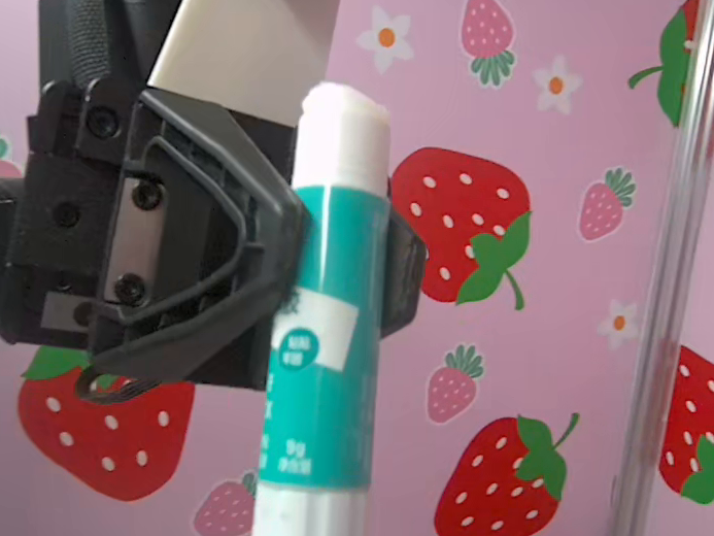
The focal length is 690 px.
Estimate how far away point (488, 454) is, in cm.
88.1
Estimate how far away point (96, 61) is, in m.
0.23
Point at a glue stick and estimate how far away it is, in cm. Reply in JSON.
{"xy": [312, 490], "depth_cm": 13.8}
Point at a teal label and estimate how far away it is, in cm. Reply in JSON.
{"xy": [326, 323], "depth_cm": 14.5}
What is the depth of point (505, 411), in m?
0.88
